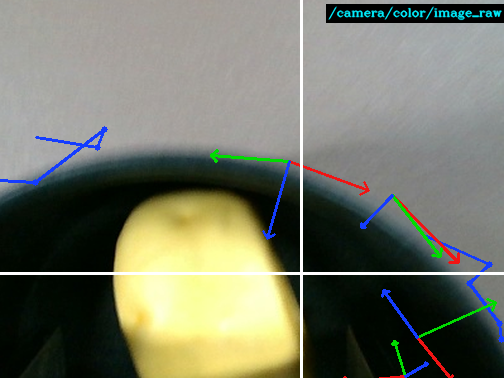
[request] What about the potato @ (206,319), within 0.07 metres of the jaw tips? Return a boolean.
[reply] True
